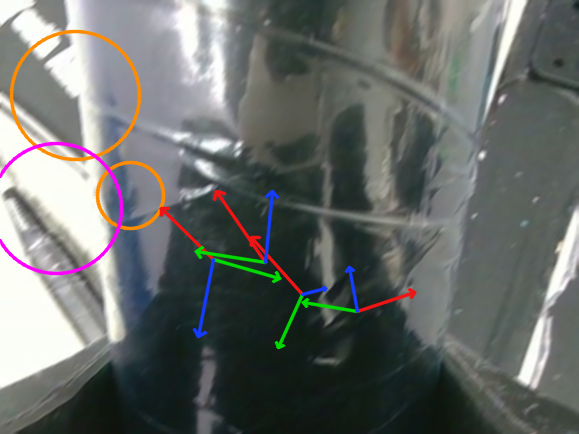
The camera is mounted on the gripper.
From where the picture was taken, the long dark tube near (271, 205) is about 74 mm away.
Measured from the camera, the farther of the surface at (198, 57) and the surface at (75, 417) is the surface at (75, 417).
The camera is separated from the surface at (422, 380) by 98 mm.
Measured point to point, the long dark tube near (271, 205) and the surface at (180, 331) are 25 mm apart.
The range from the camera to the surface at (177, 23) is 69 mm.
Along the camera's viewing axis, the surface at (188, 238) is 77 mm out.
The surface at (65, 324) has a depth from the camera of 338 mm.
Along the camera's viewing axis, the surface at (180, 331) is 83 mm out.
